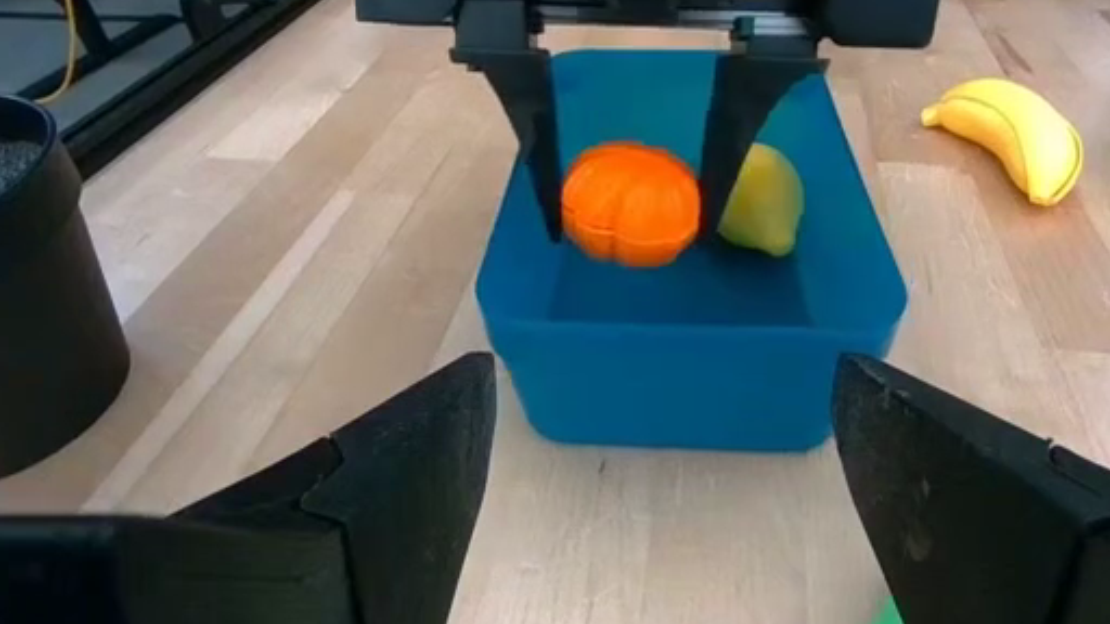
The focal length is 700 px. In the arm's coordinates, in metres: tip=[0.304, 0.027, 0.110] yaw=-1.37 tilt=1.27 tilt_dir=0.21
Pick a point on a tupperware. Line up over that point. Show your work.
Tupperware: pixel (666, 378)
Spot straight below the gripper: below the image
Offset right in the image ≈ 0.006 m
Offset up in the image ≈ 0.069 m
Image right, in the arm's axes = (cos(yaw), sin(yaw)) = (cos(-1.37), sin(-1.37)) = (0.199, -0.980)
Image up, in the arm's axes = (-sin(yaw), cos(yaw)) = (0.980, 0.199)
Move = offset right · image right + offset up · image up = 0.006 · (0.199, -0.980) + 0.069 · (0.980, 0.199) = (0.069, 0.008) m
New position = tip + move = (0.304, 0.027) + (0.069, 0.008) = (0.373, 0.035) m
Distance to move = √(0.069² + 0.008²) = 0.069 m
Lined up before moving (within 0.02 m)? 0.069 ≥ 0.02, so no
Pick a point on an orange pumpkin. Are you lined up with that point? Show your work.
Orange pumpkin: pixel (631, 204)
Spot straight below the gripper: below the image
Offset right in the image ≈ -0.003 m
Offset up in the image ≈ 0.132 m
Image right, in the arm's axes = (cos(yaw), sin(yaw)) = (cos(-1.37), sin(-1.37)) = (0.199, -0.980)
Image up, in the arm's axes = (-sin(yaw), cos(yaw)) = (0.980, 0.199)
Move = offset right · image right + offset up · image up = -0.003 · (0.199, -0.980) + 0.132 · (0.980, 0.199) = (0.129, 0.029) m
New position = tip + move = (0.304, 0.027) + (0.129, 0.029) = (0.433, 0.056) m
Distance to move = √(0.129² + 0.029²) = 0.132 m
Lined up (within 0.02 m)? 0.132 ≥ 0.02, so no
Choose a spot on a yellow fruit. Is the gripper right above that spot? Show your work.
Yellow fruit: pixel (764, 200)
Spot straight below the gripper: below the image
Offset right in the image ≈ 0.054 m
Offset up in the image ≈ 0.176 m
Image right, in the arm's axes = (cos(yaw), sin(yaw)) = (cos(-1.37), sin(-1.37)) = (0.199, -0.980)
Image up, in the arm's axes = (-sin(yaw), cos(yaw)) = (0.980, 0.199)
Move = offset right · image right + offset up · image up = 0.054 · (0.199, -0.980) + 0.176 · (0.980, 0.199) = (0.183, -0.018) m
New position = tip + move = (0.304, 0.027) + (0.183, -0.018) = (0.487, 0.009) m
Distance to move = √(0.183² + (-0.018)²) = 0.184 m
Lined up (within 0.02 m)? 0.184 ≥ 0.02, so no
